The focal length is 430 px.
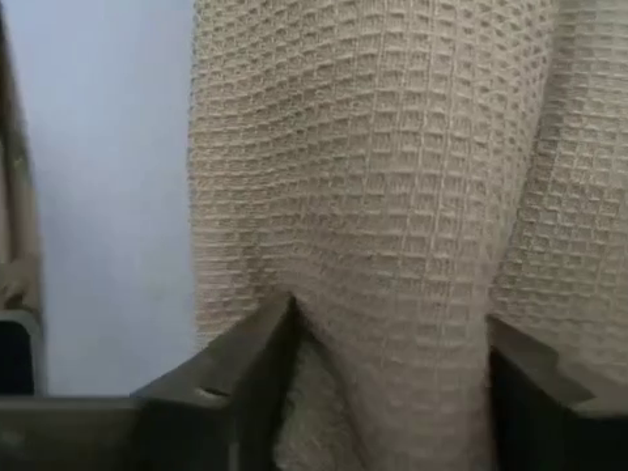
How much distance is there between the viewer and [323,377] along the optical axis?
91mm

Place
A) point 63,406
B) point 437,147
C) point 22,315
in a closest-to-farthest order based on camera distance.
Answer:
point 63,406
point 437,147
point 22,315

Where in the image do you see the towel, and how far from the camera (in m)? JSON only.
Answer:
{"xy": [386, 380], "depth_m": 0.080}

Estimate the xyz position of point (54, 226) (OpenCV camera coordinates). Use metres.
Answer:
(-0.081, -0.003, 0.134)

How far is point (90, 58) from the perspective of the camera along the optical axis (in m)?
0.14

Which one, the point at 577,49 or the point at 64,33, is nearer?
the point at 577,49

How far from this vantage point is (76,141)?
13.6cm

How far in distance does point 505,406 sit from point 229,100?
0.288ft

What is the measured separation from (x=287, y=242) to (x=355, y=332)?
0.084ft

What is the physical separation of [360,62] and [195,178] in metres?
0.06

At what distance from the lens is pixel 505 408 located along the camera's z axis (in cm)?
7.2

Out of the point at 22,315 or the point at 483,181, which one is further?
the point at 22,315

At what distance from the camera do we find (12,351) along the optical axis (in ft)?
0.38

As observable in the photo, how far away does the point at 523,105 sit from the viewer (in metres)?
0.08

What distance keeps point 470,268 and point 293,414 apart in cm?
5.0

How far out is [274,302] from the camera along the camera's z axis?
0.10m

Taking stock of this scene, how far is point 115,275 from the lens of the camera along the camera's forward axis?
0.420 feet

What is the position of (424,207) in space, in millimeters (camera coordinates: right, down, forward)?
(20, -5, 75)
